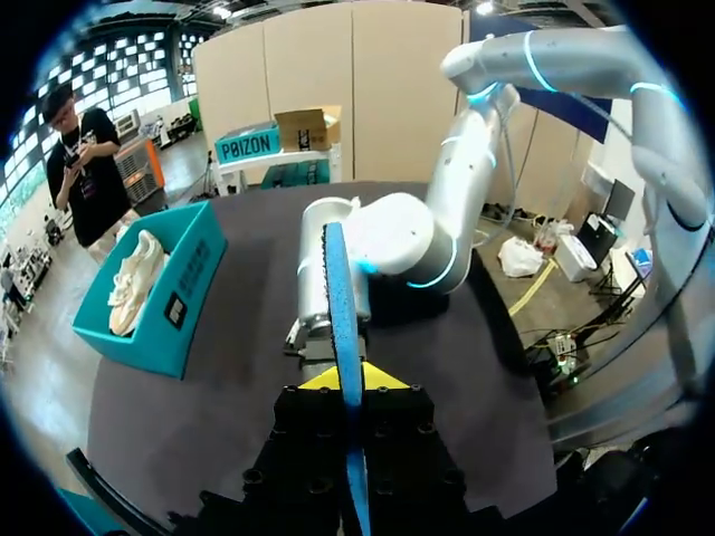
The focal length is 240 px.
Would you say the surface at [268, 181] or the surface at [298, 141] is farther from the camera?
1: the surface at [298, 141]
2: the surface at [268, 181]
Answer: 2
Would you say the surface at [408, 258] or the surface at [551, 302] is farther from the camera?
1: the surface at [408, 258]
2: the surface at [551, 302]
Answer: 2
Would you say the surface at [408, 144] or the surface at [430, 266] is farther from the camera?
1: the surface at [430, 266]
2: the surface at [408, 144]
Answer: 2
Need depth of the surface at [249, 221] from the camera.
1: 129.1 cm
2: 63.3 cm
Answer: 2
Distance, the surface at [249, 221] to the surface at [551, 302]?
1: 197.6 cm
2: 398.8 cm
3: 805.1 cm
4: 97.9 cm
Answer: 1
